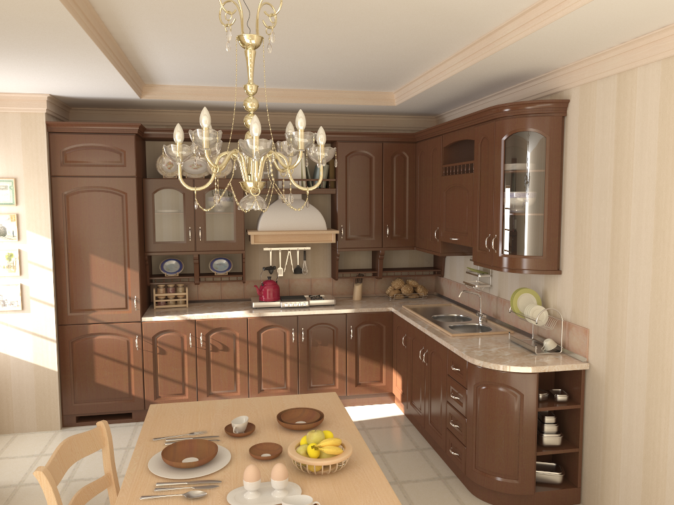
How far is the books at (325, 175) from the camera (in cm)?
515.4
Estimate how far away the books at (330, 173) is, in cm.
516.7
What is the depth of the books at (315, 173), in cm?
515.3
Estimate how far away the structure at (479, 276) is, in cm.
449.7
